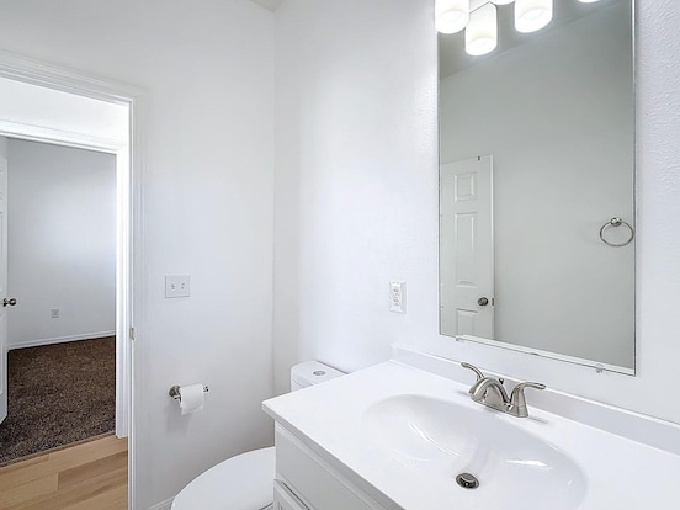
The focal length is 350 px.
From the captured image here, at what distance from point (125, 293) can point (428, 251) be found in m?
2.07

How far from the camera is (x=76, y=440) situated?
243 cm

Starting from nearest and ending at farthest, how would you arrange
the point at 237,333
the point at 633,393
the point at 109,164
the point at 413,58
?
the point at 633,393, the point at 413,58, the point at 237,333, the point at 109,164

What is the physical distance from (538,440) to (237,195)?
1.69 meters

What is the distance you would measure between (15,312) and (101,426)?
3.07m

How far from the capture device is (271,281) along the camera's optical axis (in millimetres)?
2053

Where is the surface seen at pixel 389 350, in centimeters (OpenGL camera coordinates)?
(20, -37, -134)

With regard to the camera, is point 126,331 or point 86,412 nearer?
point 126,331

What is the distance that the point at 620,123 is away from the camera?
0.78 metres

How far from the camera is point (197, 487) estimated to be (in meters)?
1.31

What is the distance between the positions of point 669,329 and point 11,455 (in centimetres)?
328

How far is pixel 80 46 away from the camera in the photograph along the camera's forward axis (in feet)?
4.93

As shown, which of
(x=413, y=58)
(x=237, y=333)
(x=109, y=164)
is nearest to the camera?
(x=413, y=58)

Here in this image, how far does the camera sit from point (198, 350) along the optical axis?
5.91 ft

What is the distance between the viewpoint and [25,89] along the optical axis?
2.23 m

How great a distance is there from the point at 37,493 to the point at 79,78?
2067mm

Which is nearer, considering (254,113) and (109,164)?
(254,113)

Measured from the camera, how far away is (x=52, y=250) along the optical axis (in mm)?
4712

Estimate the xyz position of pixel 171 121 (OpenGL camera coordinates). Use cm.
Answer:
(-80, 64, -171)

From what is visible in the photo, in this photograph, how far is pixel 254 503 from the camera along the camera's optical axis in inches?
47.8

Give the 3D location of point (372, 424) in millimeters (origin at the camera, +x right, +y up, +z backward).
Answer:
(88, -442, -908)

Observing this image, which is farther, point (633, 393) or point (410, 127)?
point (410, 127)

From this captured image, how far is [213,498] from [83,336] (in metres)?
4.86
